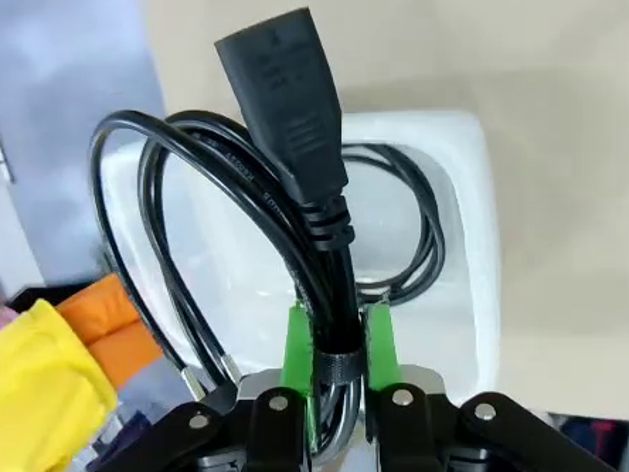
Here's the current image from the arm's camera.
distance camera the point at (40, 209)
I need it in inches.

108.9 in or so.

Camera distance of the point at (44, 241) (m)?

That's 2.920 m.

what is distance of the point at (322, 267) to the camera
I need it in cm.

That's 13.7 cm.

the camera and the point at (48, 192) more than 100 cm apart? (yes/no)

yes

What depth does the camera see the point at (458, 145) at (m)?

I'd say 0.252 m.

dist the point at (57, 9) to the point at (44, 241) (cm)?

Estimated: 155.8 cm.

